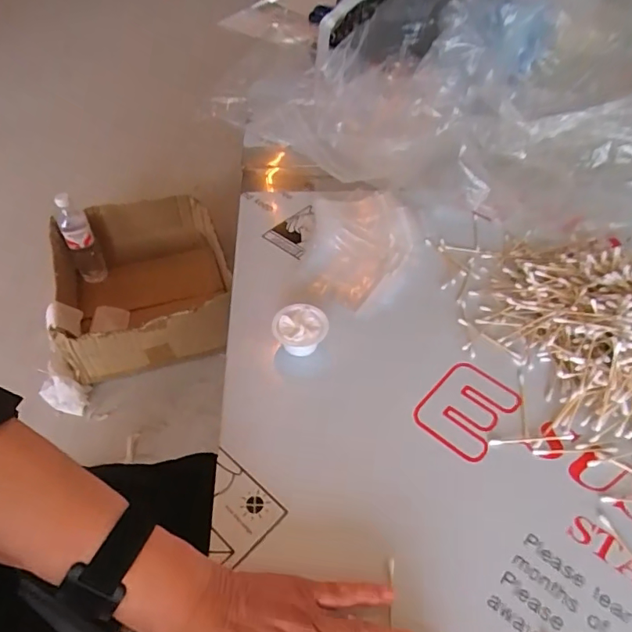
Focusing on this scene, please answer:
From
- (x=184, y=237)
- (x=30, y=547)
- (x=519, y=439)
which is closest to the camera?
(x=30, y=547)

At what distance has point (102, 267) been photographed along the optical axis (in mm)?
1142

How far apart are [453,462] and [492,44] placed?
2.061 ft

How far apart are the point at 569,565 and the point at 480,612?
0.079 m

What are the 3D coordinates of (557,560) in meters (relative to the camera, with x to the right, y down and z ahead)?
(0.180, 0.183, 0.361)

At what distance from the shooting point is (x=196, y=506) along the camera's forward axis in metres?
0.454

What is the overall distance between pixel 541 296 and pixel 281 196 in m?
0.353

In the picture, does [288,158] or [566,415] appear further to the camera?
[288,158]

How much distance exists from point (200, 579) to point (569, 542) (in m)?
0.276

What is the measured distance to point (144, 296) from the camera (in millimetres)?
1344

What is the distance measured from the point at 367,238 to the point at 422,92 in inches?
10.93

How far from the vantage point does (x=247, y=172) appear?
2.340 ft

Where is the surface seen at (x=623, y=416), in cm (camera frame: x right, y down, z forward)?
(26.9, 8.8, 42.8)

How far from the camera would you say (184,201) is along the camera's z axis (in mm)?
1201

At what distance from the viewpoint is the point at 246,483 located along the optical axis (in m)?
0.392

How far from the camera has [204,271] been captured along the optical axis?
1311 mm

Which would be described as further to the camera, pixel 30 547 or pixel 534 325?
pixel 534 325

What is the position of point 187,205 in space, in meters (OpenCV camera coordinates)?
(-0.326, -0.279, 1.209)

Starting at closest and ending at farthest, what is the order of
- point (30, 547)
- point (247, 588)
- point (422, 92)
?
1. point (30, 547)
2. point (247, 588)
3. point (422, 92)

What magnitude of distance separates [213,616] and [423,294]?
0.370 metres

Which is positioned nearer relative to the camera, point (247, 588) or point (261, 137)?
point (247, 588)

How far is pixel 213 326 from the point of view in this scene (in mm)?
996

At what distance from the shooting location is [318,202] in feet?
2.027
